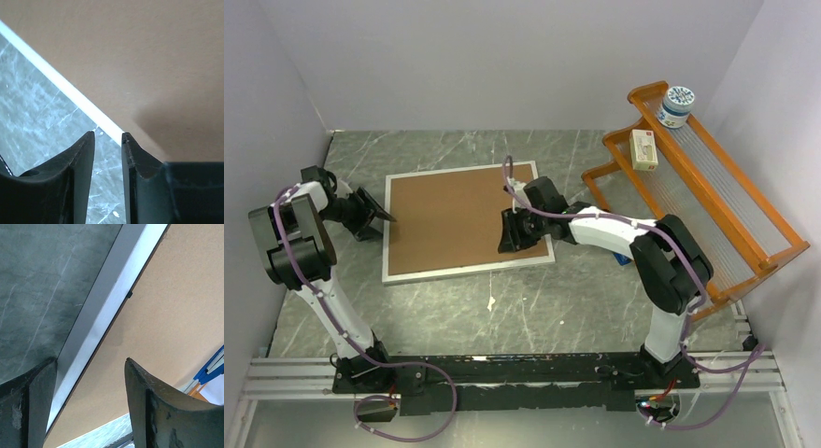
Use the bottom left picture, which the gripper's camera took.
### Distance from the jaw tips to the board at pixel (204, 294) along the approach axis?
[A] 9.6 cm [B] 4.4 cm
A

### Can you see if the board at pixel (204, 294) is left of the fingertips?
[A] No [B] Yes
A

